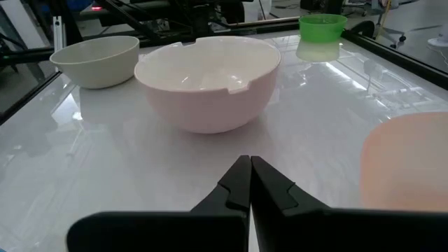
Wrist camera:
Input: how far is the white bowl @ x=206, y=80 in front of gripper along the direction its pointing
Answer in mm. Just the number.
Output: 289
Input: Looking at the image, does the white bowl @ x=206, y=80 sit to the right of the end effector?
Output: nope
